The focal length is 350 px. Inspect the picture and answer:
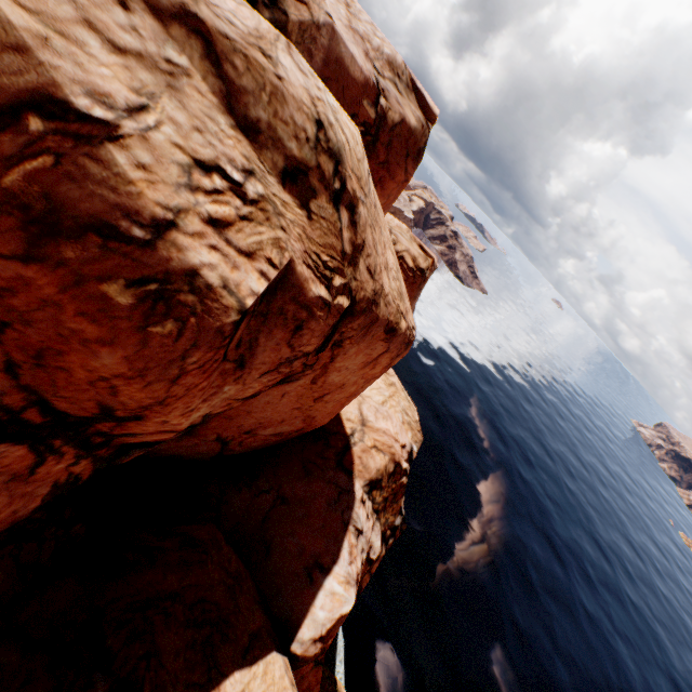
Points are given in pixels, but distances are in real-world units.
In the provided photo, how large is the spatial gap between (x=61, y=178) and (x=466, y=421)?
65.8 m

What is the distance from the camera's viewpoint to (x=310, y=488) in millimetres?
16438

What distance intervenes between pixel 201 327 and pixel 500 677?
155ft

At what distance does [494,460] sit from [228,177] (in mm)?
65762

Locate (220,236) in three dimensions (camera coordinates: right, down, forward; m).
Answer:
(-2.01, -1.75, 5.52)

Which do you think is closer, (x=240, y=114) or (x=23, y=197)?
(x=23, y=197)

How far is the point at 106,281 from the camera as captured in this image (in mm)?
4438

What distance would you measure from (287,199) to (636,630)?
8490 centimetres

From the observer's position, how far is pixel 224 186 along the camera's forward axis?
578cm

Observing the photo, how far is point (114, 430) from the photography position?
6527mm

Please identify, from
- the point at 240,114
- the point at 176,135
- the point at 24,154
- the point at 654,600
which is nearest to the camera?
the point at 24,154

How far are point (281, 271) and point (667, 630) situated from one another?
324 feet

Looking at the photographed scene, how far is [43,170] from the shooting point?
13.1ft

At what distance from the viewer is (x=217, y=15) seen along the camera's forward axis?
6219 millimetres

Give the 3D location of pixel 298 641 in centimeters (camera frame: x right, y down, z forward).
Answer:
(-178, 1118, 1308)

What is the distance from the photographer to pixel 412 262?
3397 cm

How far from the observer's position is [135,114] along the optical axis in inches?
185

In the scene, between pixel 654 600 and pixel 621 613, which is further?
pixel 654 600

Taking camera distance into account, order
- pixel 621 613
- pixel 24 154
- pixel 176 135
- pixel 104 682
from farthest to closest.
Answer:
pixel 621 613 > pixel 104 682 > pixel 176 135 > pixel 24 154

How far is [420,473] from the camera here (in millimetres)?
45438

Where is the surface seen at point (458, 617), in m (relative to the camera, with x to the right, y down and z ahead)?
(11.55, 27.80, 35.38)

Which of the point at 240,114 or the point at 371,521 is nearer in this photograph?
the point at 240,114

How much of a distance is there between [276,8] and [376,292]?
798cm
